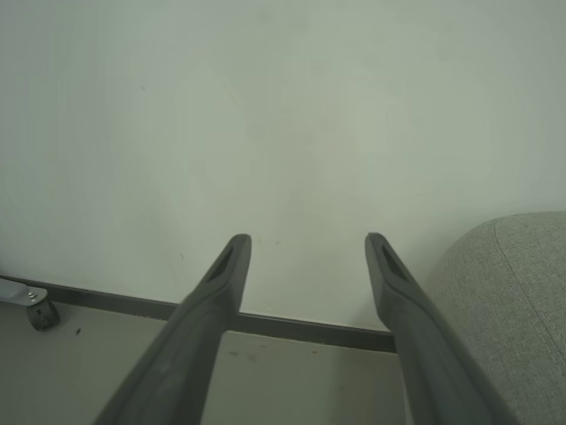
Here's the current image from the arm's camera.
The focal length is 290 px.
<question>Depth reading at the caster wheel seen at (39, 314)?</question>
<answer>Looks like 57.1 centimeters.</answer>
<question>Which object lies further away from the lens, the pale wall seen at (295, 118) or the grey seat seen at (560, 307)?</question>
<answer>It's the pale wall.</answer>
<question>which is deeper the point at (33, 154) or the point at (376, 134)</question>
<answer>That's the point at (33, 154).</answer>
<question>I'm trying to tell which is farther from the camera, the point at (84, 302) or the point at (33, 160).</question>
<answer>The point at (84, 302), it's more distant.</answer>
<question>How far would I have to move to get from the grey seat seen at (560, 307) to the pale wall seen at (295, 118) in a straight line?</question>
<answer>I'd say 27.8 centimeters.</answer>
<question>Please report the distance between the lens and the point at (230, 36).</question>
<answer>Its depth is about 29.3 centimeters.</answer>
<question>How far away does the point at (421, 48) sit from the point where this was shot?</question>
<answer>Looks like 24.9 centimeters.</answer>
<question>What depth would a depth sensor at the camera report for the point at (367, 19)?</question>
<answer>It's about 25.0 centimeters away.</answer>
